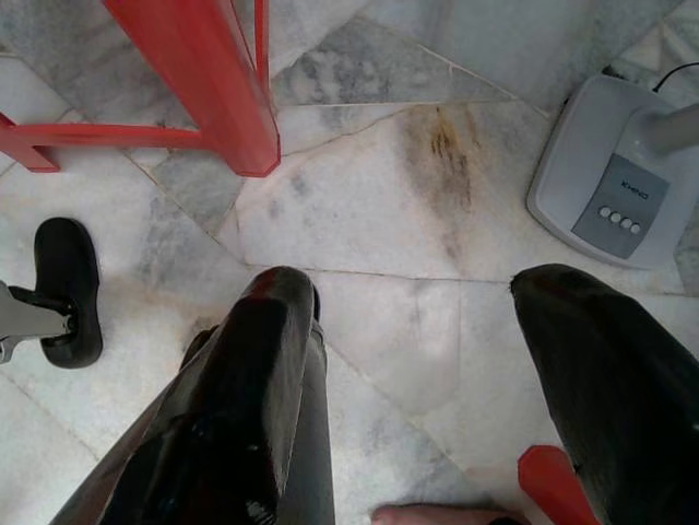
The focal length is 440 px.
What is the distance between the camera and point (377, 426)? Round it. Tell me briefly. The camera is separated from point (377, 426) by 64 centimeters.
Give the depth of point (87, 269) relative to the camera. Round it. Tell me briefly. Point (87, 269) lies at roughly 58 centimeters from the camera.
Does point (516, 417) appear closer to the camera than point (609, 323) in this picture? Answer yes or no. No.
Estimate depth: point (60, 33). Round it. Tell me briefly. Measured from the camera, point (60, 33) is 59 centimeters away.
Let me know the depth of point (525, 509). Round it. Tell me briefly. The distance from the camera to point (525, 509) is 66 centimeters.
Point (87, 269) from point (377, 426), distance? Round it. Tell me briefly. Taking depth into account, point (87, 269) and point (377, 426) are 45 centimeters apart.
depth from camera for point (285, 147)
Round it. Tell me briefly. The camera sees point (285, 147) at a depth of 62 centimeters.
